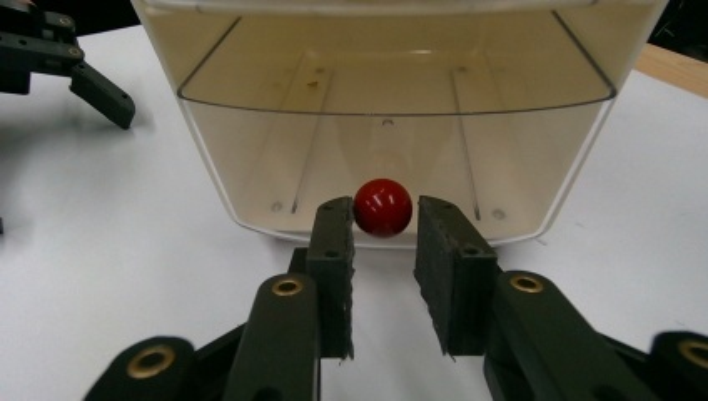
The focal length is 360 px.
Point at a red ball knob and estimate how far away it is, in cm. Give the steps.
Position in the image: (383, 206)
Endpoints: (382, 179), (382, 236)
Size in pixels = 236 − 179 = 57 px
Actual size ≈ 1.6 cm
Depth = focal length × actual size ÷ size in pixels = 360 × 1.6 ÷ 57 = 10.1 cm
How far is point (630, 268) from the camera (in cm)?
14.9
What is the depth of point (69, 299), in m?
0.153
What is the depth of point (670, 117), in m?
0.217
